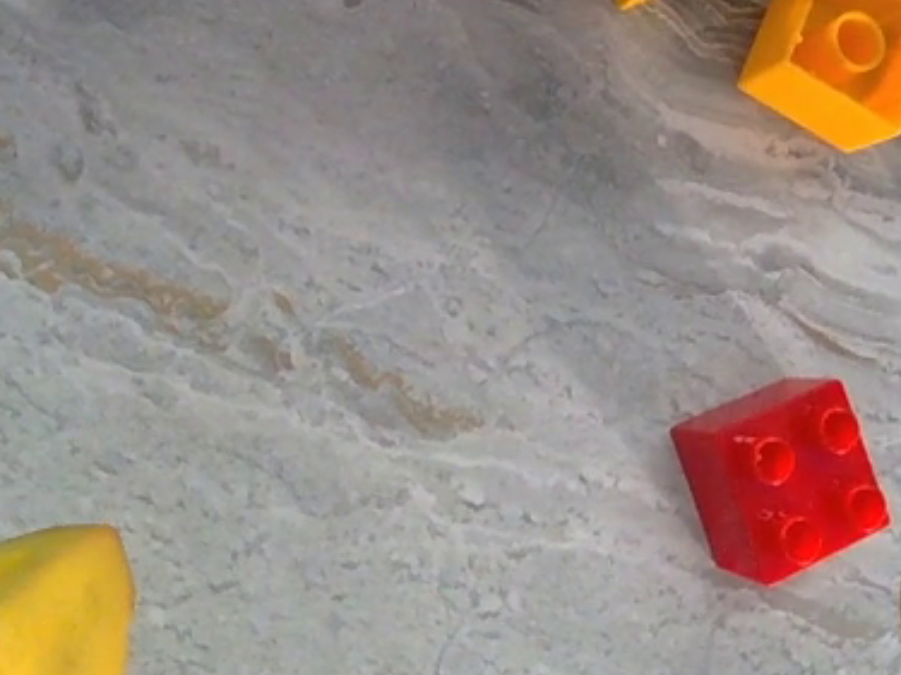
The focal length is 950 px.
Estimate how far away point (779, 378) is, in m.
0.21
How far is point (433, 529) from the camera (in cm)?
18.3
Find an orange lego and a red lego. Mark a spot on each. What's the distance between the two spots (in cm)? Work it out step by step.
Orange lego: pixel (842, 46), depth ≈ 20.6 cm
Red lego: pixel (779, 467), depth ≈ 18.1 cm
Difference in the image plane ≈ 8.8 cm
Depth difference = 20.6 − 18.1 = 2.5 cm
Straight-line distance = √(difference in the image plane² + depth difference²) = √(8.8² + 2.5²) = 9.1 cm
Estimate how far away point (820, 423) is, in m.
0.18
